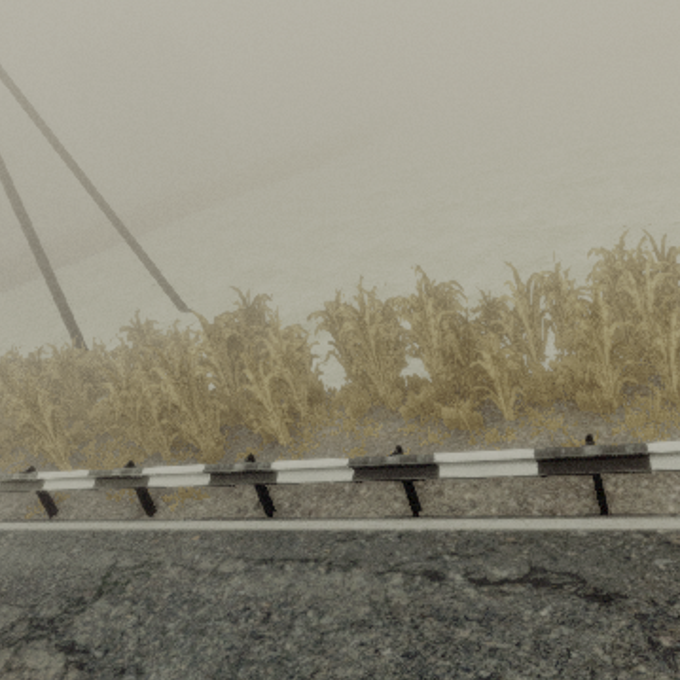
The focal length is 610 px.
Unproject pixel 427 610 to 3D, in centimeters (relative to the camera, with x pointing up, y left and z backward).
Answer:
(-239, -79, -567)

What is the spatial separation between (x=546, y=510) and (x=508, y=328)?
14.1 ft

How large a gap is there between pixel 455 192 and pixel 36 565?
2249 cm

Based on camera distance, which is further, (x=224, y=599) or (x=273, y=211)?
(x=273, y=211)

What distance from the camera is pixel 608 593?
17.1 ft

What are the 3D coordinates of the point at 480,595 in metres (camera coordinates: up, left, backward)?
(-2.25, -1.27, -5.63)

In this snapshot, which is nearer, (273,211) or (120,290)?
(120,290)

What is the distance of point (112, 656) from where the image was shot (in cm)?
641

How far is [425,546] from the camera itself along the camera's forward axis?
6452mm

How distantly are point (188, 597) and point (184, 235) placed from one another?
34.8 meters

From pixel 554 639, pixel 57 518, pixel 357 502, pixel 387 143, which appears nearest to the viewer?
pixel 554 639

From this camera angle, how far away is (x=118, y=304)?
1059 inches

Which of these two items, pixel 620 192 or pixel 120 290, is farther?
pixel 120 290

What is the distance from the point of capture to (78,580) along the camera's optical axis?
7.79 metres

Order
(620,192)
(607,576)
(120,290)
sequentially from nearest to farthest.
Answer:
(607,576) < (620,192) < (120,290)

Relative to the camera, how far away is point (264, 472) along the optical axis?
7.46 metres

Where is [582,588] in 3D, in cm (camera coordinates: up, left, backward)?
(-210, -209, -536)
